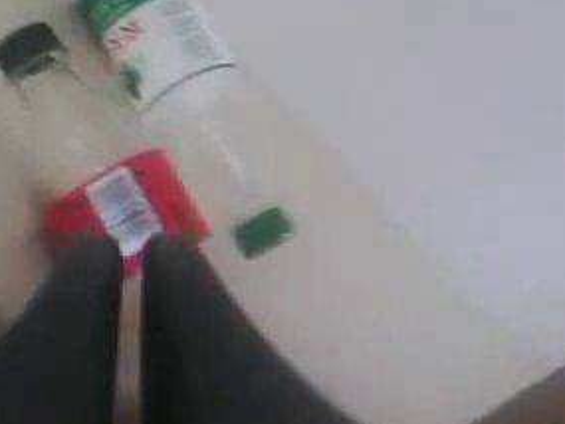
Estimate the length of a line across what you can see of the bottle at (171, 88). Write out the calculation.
Actual size: about 6.3 cm
Edge pixels: (138, 108), (231, 55)
Size in the image = sqrt((231 - 138)^2 + (108 - 55)^2) = 107 px
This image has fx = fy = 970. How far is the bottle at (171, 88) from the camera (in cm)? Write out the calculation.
Distance from the camera = focal length * actual size / size in the image = 970 * 6.3 / 107 = 57.1 cm
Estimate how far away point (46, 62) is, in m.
0.486
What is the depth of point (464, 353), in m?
0.741
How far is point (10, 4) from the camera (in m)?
0.543
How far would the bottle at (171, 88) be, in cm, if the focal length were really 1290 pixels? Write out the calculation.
Distance from the camera = focal length * actual size / size in the image = 1290 * 6.3 / 107 = 76.0 cm
